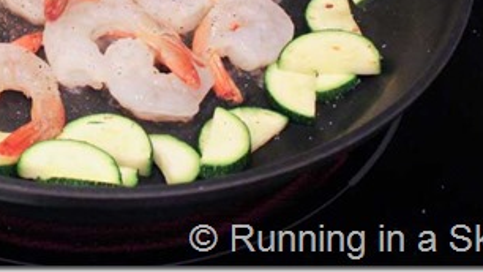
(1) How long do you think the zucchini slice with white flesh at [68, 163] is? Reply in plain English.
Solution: Around 3.6 cm, longest side.
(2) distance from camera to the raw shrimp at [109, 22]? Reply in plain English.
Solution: I'd say 64.6 cm.
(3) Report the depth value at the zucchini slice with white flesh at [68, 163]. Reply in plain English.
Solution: Somewhere near 58.8 cm.
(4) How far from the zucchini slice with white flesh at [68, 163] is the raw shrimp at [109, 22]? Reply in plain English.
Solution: Straight line: 7.7 cm.
